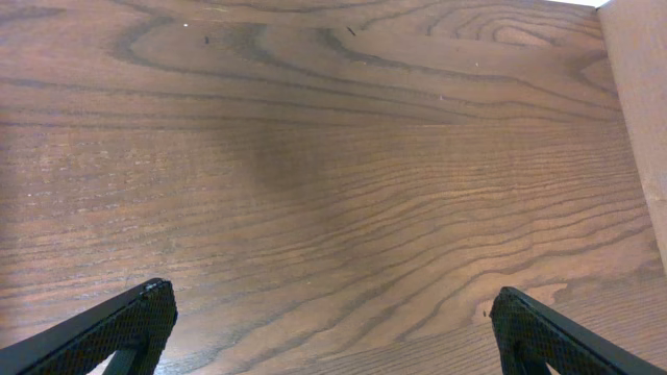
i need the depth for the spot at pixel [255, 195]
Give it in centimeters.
27.0
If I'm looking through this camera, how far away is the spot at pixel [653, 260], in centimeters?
39.5
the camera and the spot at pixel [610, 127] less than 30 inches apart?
Yes.
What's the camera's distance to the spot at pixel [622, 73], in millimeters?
423
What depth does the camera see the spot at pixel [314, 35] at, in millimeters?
311
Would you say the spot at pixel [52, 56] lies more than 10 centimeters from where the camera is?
Yes.
